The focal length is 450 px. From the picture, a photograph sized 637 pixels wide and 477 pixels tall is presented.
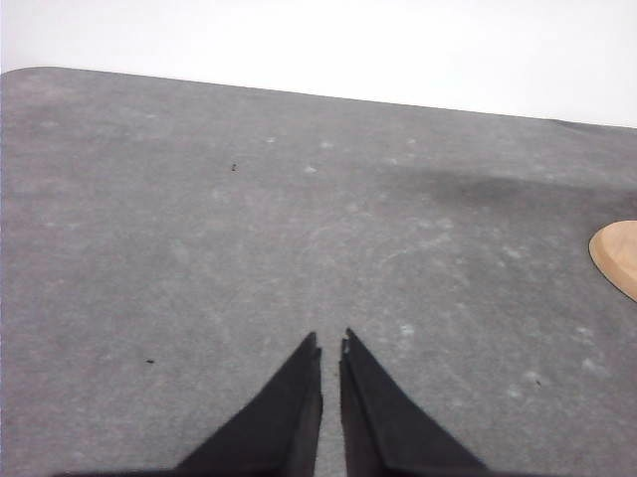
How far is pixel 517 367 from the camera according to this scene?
10.85 inches

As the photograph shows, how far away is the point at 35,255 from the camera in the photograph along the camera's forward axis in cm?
30.8

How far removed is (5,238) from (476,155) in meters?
0.484

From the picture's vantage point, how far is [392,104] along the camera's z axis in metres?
0.697

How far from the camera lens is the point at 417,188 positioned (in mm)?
466

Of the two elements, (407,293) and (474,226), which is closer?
(407,293)

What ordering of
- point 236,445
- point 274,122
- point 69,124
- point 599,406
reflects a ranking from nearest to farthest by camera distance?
point 236,445 < point 599,406 < point 69,124 < point 274,122

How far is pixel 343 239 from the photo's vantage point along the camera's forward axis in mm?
370

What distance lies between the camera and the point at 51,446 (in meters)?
0.202

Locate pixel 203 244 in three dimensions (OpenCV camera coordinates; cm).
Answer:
(-9.6, 0.5, 34.0)

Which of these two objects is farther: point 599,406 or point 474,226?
point 474,226

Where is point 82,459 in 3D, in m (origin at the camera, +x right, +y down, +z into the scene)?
(-0.109, 0.097, 0.198)

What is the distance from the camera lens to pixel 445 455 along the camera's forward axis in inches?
2.84

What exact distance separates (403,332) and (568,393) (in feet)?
0.326

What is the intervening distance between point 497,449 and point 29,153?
1.504ft

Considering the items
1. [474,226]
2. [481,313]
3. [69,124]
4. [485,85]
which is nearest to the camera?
[481,313]

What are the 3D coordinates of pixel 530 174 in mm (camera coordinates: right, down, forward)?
(231, -74, 529)

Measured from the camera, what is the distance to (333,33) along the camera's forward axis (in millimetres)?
647

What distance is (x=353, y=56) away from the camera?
2.181ft

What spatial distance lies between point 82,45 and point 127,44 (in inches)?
2.54

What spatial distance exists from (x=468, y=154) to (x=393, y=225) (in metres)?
0.218

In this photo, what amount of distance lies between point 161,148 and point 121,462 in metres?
0.343

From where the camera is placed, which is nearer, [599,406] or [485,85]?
[599,406]
